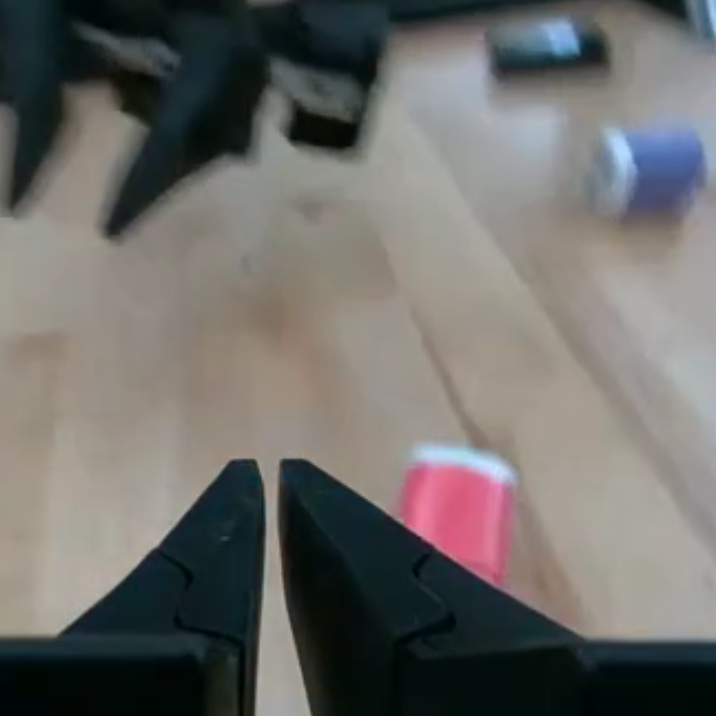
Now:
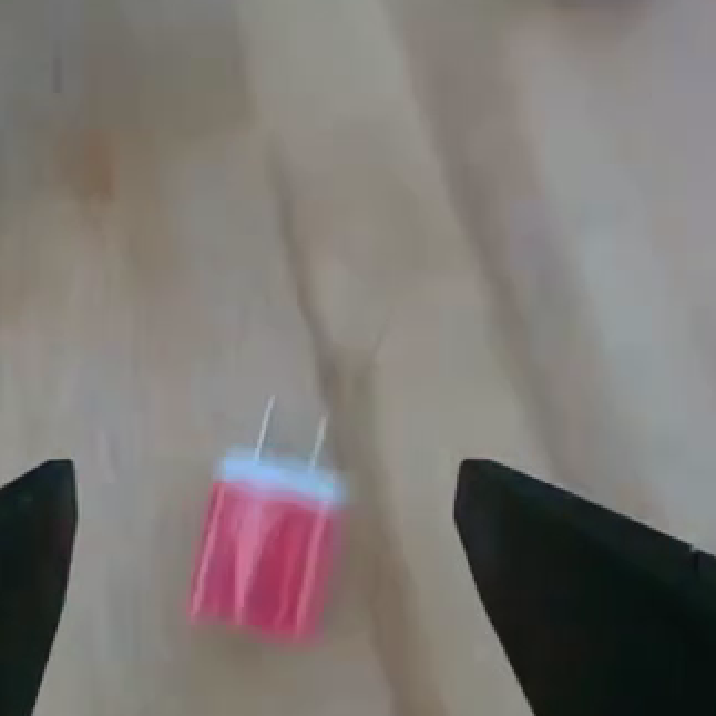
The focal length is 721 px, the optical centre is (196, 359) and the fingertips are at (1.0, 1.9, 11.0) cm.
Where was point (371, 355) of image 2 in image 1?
[510, 427]
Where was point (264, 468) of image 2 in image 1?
[449, 452]
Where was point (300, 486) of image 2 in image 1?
[477, 463]
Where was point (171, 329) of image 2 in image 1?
[344, 416]
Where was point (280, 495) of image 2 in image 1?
[460, 466]
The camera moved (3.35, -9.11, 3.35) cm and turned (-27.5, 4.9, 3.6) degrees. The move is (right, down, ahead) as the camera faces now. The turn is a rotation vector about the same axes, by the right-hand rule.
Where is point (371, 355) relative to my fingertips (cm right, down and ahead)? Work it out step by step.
In image 1: (510, 427)
Lens distortion: small
With the camera's turn undone = (510, 427) rotated by (27.5, -4.9, -3.6) degrees = (452, 50)
Disparity in y = 50 - 355 = -305 px
Pixels from centre = 50 - 359 = -309 px
Depth = (focal length * move down - pixels from centre * move ahead) / disparity = (721 * (-9.11) - (-309) * 3.35) / (-305) = (-6568.31 - (-1035.15)) / (-305) = -5533.16 / (-305) = 18.1 cm
Right of the camera = (x - centre x) * depth / focal length = (371 - 196) * 18.1 / 721 = 4.4 cm
Down from the camera = (y - centre y) * depth / focal length = (355 - 359) * 18.1 / 721 = -0.1 cm
Offset = (right, down, depth) - fingertips = (4.4, -0.1, 18.1) - (1.0, 1.9, 11.0) = (3.4, -2.0, 7.1) cm
Is that point where the fingertips would close? no
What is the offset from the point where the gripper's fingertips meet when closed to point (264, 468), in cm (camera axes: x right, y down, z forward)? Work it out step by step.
In image 1: (449, 452)
Lens distortion: small
With the camera's turn undone = (449, 452) rotated by (27.5, -4.9, -3.6) degrees = (388, 81)
Disparity in y = 81 - 468 = -387 px
Pixels from centre = 81 - 359 = -278 px
Depth = (focal length * move down - pixels from centre * move ahead) / disparity = (721 * (-9.11) - (-278) * 3.35) / (-387) = (-6568.31 - (-931.3)) / (-387) = -5637.01 / (-387) = 14.6 cm
Right of the camera = (x - centre x) * depth / focal length = (264 - 196) * 14.6 / 721 = 1.4 cm
Down from the camera = (y - centre y) * depth / focal length = (468 - 359) * 14.6 / 721 = 2.2 cm
Offset = (right, down, depth) - fingertips = (1.4, 2.2, 14.6) - (1.0, 1.9, 11.0) = (0.4, 0.3, 3.6) cm
Is that point where the fingertips would close? no
